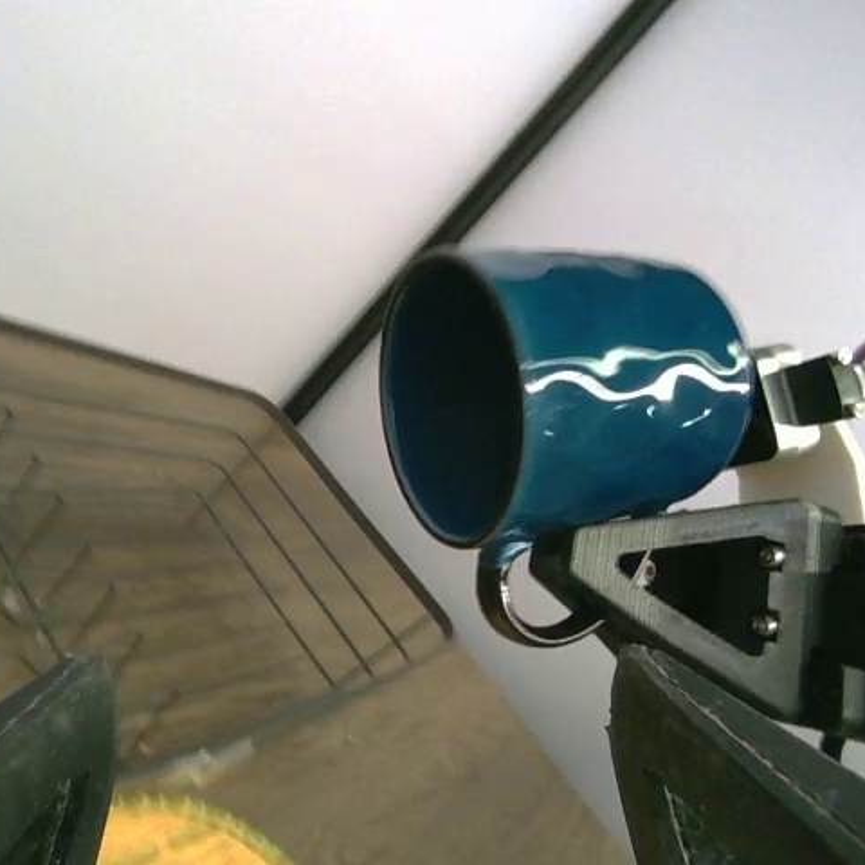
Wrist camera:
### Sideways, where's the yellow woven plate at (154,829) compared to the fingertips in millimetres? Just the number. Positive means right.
-86

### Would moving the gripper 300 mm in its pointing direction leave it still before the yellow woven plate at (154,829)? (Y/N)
N

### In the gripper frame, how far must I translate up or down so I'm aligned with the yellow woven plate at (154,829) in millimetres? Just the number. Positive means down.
198

